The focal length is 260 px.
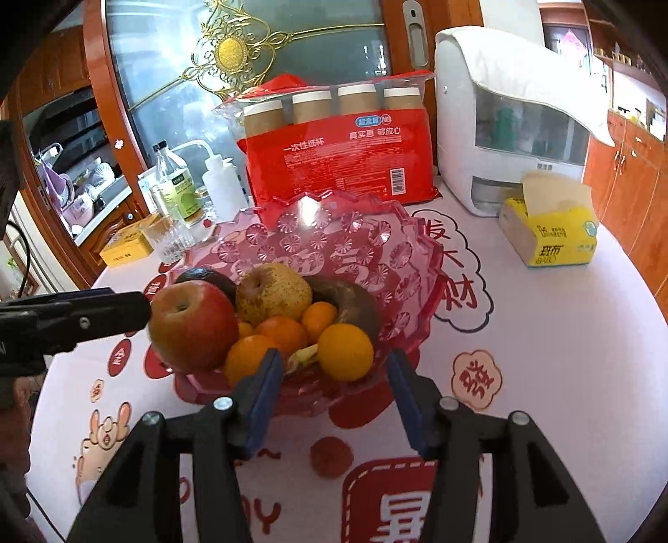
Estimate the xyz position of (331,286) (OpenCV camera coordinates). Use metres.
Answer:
(-0.003, -0.001, 0.232)

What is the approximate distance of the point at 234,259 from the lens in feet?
0.969

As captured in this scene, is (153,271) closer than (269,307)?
No

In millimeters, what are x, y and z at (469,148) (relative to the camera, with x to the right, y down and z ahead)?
(175, -182, 263)

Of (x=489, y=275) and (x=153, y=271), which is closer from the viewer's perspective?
(x=489, y=275)

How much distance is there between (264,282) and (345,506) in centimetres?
19.2

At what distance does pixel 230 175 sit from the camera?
0.393 m

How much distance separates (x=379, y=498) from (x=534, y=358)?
185 mm

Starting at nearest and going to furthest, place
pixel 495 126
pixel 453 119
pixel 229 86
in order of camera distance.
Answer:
pixel 495 126 → pixel 453 119 → pixel 229 86

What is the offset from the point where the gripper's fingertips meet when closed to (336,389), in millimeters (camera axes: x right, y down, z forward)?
(0, 22, 10)

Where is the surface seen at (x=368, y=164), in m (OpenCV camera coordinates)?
(0.046, -0.171, 0.323)

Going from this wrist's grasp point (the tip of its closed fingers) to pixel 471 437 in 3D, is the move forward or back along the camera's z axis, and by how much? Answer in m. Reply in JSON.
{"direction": "back", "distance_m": 0.073}

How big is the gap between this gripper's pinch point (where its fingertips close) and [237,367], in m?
0.063

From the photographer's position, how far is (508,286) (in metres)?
0.244

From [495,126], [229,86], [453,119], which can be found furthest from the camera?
[229,86]

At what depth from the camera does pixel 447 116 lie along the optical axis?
28.7 centimetres

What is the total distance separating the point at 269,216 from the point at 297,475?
0.292 meters

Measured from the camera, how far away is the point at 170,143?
17.13 inches

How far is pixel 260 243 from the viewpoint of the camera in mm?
313

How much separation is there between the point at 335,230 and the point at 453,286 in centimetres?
15.5

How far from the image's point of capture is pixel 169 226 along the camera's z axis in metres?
0.358

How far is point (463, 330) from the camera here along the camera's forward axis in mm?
220

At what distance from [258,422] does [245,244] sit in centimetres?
26.7

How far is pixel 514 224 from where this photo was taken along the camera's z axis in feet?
0.894

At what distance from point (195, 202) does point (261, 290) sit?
381 mm

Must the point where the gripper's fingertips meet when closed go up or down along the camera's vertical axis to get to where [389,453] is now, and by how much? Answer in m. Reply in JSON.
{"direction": "down", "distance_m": 0.088}

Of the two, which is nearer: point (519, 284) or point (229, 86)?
point (519, 284)
